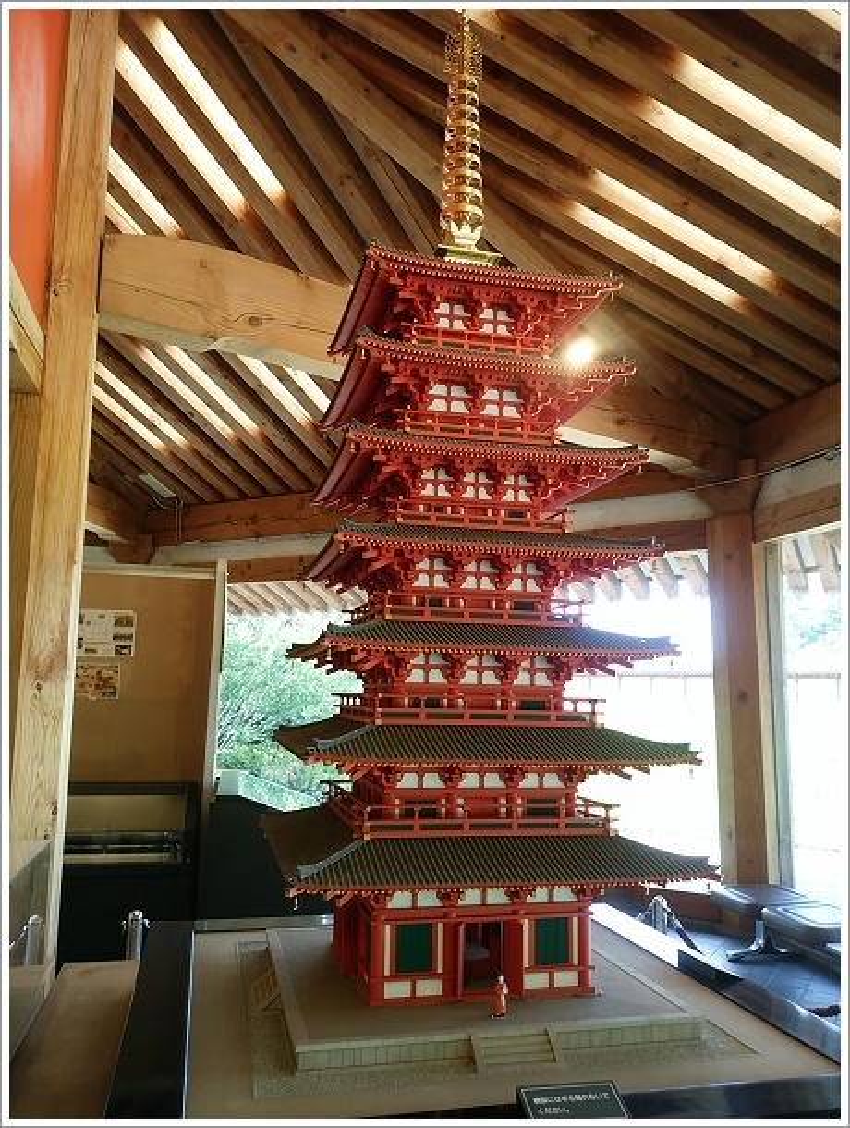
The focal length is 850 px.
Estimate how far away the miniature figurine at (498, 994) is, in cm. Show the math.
Edges: (502, 975), (499, 1018)
Physical span ≈ 10.3 cm
Apparent span = √((502 - 499)² + (1018 - 975)²) = 43 px
Distance from the camera = focal length · physical span / apparent span = 850 · 10.3 / 43 = 203.6 cm
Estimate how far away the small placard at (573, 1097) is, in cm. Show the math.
Edges: (517, 1100), (623, 1100)
Physical span ≈ 20.3 cm
Apparent span = 623 - 517 = 106 px
Distance from the camera = focal length · physical span / apparent span = 850 · 20.3 / 106 = 162.8 cm
